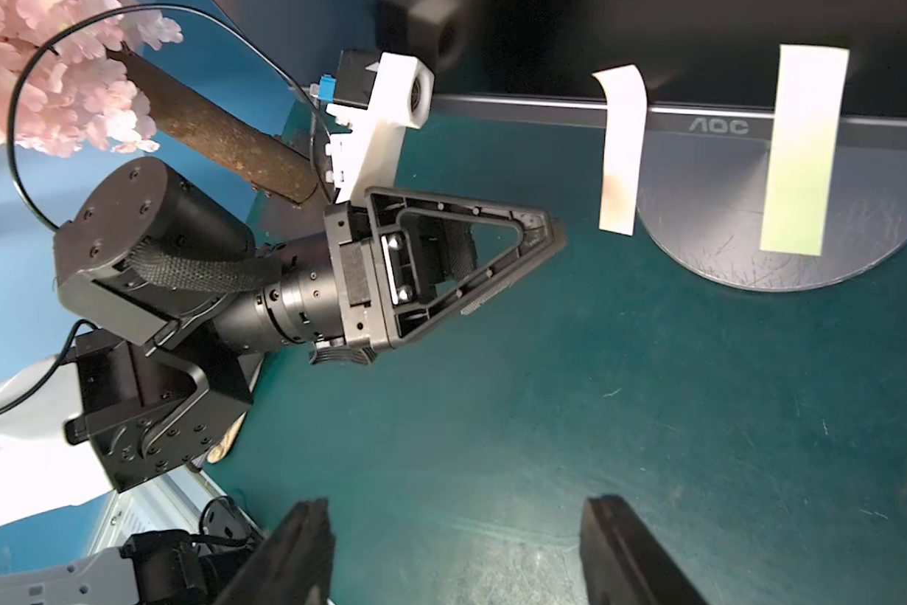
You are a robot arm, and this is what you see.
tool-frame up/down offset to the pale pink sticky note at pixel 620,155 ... 0.021 m up.
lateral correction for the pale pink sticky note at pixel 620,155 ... Right.
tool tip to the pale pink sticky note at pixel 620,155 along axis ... 0.171 m.
